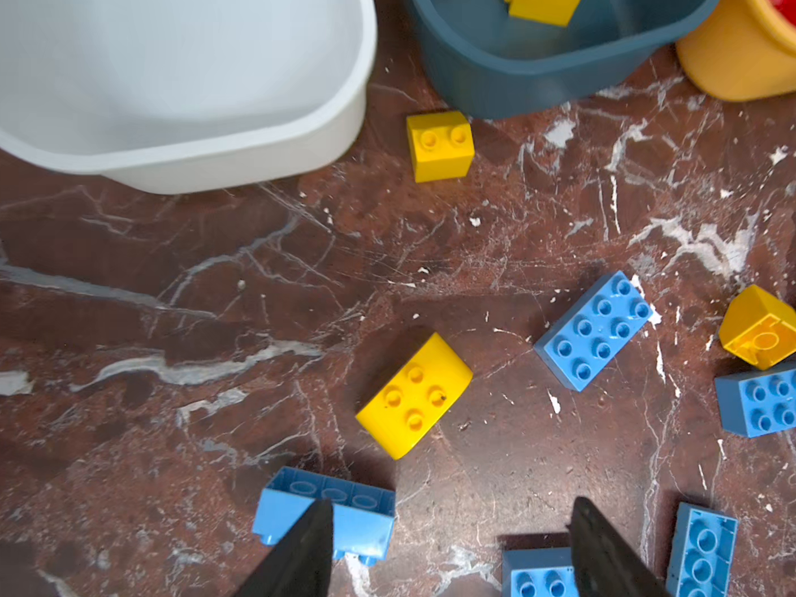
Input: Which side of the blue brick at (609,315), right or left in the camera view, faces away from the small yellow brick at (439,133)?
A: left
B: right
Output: B
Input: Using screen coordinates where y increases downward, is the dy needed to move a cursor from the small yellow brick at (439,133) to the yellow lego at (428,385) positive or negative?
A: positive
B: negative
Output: A
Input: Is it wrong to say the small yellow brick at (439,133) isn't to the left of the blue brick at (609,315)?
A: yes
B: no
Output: A
